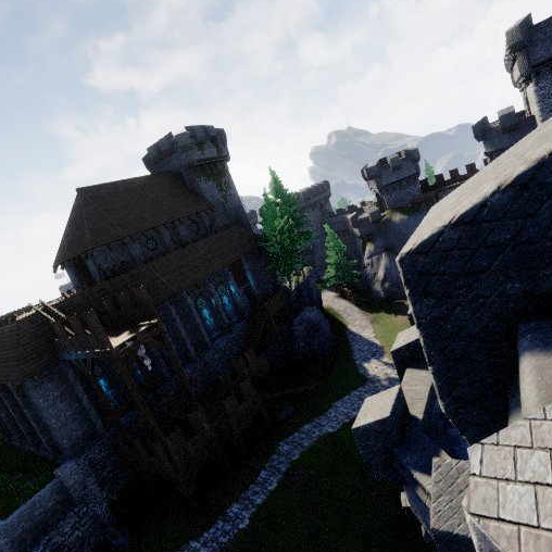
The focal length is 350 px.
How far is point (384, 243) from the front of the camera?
161ft

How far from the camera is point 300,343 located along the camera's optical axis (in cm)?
3740

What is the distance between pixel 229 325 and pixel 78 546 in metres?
19.0

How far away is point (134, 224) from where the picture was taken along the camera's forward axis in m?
31.2

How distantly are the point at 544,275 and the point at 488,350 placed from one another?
1.75 feet

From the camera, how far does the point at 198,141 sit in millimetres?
38503

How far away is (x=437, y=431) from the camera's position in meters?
10.6

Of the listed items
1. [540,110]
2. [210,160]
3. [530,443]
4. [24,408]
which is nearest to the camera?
[530,443]

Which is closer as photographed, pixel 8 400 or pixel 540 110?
pixel 8 400

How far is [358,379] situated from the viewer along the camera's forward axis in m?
32.5

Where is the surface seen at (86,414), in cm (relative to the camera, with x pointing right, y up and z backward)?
(-1243, -906, -2232)

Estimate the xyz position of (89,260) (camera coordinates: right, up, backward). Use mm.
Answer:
(-15356, 1303, -28218)

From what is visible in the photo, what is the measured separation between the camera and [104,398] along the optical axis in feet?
66.6

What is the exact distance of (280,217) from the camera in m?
41.2

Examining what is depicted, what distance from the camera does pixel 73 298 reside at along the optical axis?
24.4 m

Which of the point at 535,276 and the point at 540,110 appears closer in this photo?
the point at 535,276

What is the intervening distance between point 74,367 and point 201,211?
20.6m

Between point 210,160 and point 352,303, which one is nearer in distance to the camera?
point 210,160

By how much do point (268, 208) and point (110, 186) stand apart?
15.8m

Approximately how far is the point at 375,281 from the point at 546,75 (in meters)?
28.0

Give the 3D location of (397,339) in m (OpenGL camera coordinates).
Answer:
(4.61, -2.43, -13.39)

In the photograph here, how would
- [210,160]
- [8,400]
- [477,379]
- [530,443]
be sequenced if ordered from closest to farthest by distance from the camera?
[530,443] < [477,379] < [8,400] < [210,160]

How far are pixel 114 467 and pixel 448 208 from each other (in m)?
26.5
